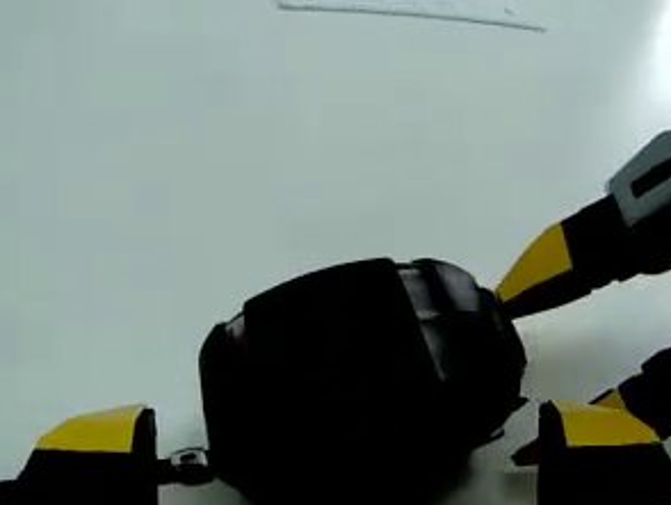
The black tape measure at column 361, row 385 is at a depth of 9.0 cm.
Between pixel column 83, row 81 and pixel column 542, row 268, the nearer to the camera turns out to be pixel column 542, row 268.
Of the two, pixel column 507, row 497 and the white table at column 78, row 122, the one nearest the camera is pixel column 507, row 497.
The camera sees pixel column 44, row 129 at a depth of 23.2 cm.
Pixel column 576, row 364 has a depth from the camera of 18.5 cm.
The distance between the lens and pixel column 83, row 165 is 22.0 cm.
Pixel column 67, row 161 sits 22.0 cm from the camera.
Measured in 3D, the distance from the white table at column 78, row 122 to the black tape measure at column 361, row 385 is 23.0 cm.
